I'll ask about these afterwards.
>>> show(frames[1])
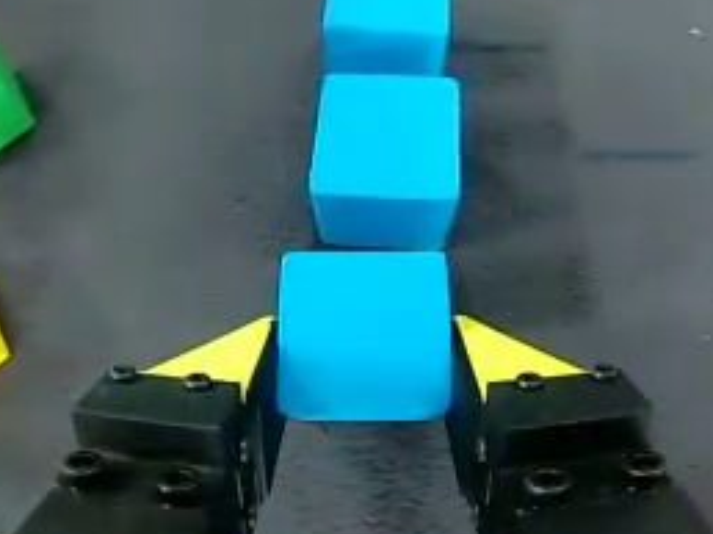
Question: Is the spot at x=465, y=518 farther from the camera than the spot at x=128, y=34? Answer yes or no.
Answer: no

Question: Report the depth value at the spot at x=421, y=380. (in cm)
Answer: 9.7 cm.

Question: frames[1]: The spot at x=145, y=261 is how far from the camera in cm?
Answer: I'd estimate 14.2 cm.

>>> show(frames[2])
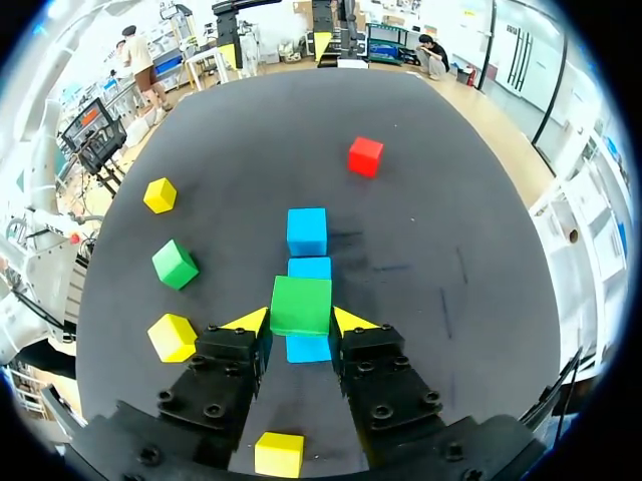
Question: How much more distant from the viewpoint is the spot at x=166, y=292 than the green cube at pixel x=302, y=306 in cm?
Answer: Roughly 7.5 cm farther from the camera.

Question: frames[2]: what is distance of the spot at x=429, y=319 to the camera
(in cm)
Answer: That's 14.4 cm.

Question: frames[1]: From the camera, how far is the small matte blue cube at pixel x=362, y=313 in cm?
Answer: Roughly 10.0 cm.

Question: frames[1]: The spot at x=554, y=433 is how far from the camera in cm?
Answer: Close to 7.2 cm.

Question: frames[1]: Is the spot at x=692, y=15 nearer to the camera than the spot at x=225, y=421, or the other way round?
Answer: Pretty sure it's the spot at x=225, y=421.

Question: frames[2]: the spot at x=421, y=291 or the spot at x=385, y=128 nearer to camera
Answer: The spot at x=421, y=291, by the look of it.

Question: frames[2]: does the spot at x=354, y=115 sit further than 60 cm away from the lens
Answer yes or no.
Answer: no

